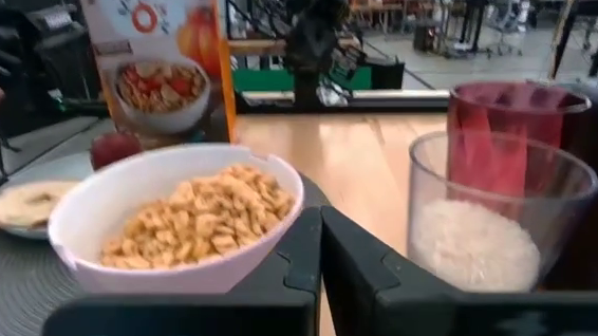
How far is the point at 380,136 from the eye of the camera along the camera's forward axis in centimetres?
60.7

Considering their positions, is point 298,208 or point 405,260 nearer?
point 405,260

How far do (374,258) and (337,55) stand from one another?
1.760 ft

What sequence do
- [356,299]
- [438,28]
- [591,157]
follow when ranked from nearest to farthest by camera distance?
[356,299] < [591,157] < [438,28]

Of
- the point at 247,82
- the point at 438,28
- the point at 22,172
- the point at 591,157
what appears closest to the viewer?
the point at 591,157

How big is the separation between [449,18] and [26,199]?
578.5 cm

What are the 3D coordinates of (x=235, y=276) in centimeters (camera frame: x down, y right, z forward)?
(6.4, -3.8, 20.2)

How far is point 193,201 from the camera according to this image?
0.269 meters

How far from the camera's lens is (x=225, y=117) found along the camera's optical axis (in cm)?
54.1

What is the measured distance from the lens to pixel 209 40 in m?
0.485

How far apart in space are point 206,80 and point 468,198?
431mm

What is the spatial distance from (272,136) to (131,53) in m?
0.260

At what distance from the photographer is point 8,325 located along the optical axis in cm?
25.8

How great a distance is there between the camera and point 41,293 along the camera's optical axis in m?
0.287

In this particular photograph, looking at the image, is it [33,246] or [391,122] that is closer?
[33,246]

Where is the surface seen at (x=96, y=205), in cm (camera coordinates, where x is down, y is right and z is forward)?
(3.2, -17.2, 28.3)

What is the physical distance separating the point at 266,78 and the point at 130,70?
1487 millimetres

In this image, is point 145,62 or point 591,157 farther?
point 145,62

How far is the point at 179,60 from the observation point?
495mm

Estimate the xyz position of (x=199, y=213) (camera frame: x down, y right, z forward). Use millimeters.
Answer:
(35, -77, 262)

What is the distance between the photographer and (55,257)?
328 millimetres

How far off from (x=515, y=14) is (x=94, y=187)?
607.2 centimetres

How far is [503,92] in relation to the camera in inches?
11.27
